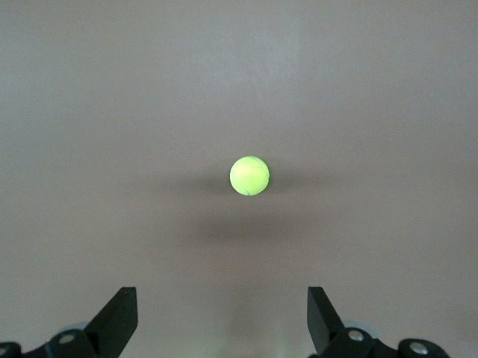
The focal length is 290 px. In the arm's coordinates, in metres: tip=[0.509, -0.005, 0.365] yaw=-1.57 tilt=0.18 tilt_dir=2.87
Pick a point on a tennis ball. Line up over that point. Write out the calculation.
Tennis ball: pixel (249, 171)
Where the gripper would land: (244, 169)
Error right in the picture ≈ 0.009 m
Error up in the picture ≈ -0.004 m
Picture right, in the arm's axes = (cos(yaw), sin(yaw)) = (cos(-1.57), sin(-1.57)) = (0.001, -1.000)
Picture up, in the arm's axes = (-sin(yaw), cos(yaw)) = (1.000, 0.001)
Move = error right · picture right + error up · picture up = 0.009 · (0.001, -1.000) + (-0.004) · (1.000, 0.001) = (-0.004, -0.009) m
New position = tip + move = (0.509, -0.005) + (-0.004, -0.009) = (0.505, -0.014) m
Distance to move = √((-0.004)² + (-0.009)²) = 0.010 m
Lined up before the move (within 0.02 m)? 0.010 < 0.02, so yes
